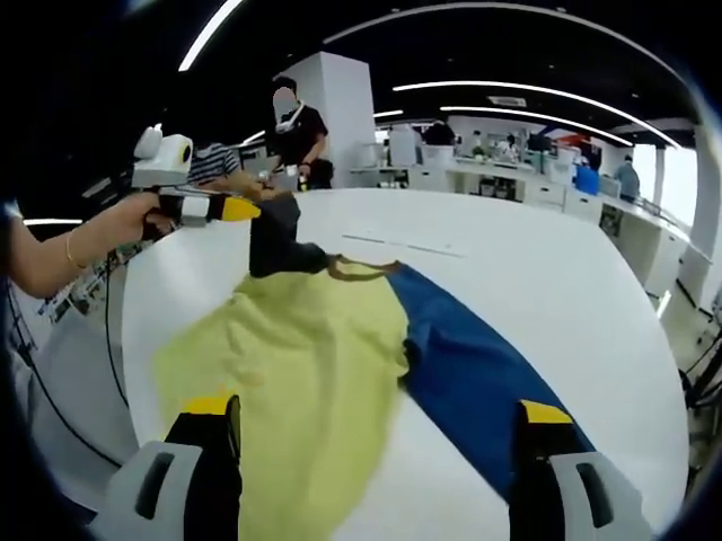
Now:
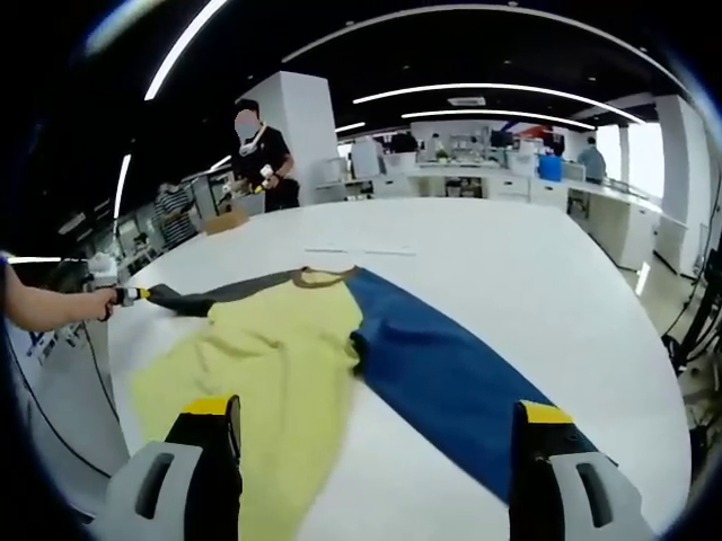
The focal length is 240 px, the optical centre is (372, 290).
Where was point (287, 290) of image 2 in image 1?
[322, 279]
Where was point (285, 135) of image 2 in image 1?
[323, 116]
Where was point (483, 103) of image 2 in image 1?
[523, 104]
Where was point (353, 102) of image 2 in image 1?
[393, 89]
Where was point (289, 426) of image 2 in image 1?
[325, 430]
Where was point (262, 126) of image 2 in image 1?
[299, 105]
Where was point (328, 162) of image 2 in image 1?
[365, 147]
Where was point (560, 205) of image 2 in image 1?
[593, 219]
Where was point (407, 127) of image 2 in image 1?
[445, 120]
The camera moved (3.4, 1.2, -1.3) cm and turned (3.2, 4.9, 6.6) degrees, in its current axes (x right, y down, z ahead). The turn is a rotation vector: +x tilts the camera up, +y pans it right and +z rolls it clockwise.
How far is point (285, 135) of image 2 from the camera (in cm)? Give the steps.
In image 1: (323, 116)
Lens distortion: too large to triangulate
Depth by eye ≈ 233.5 cm
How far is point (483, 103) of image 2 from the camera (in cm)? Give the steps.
In image 1: (523, 104)
Lens distortion: too large to triangulate
Depth by eye ≈ 417.2 cm
